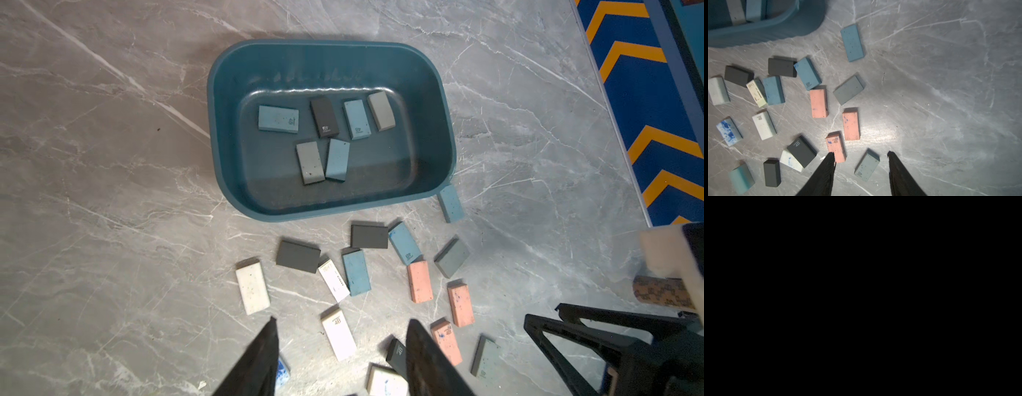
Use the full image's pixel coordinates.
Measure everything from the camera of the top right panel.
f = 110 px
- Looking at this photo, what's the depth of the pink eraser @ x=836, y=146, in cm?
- 18.6 cm or so.
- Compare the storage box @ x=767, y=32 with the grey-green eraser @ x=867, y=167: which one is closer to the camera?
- The storage box is closest.
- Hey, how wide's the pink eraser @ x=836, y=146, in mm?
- 27 mm
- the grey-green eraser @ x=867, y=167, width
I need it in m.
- 0.029 m wide.
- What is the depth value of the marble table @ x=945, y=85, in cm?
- I'd say 16.7 cm.
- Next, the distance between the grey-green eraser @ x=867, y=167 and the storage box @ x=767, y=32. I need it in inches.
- Roughly 9.1 in in a straight line.
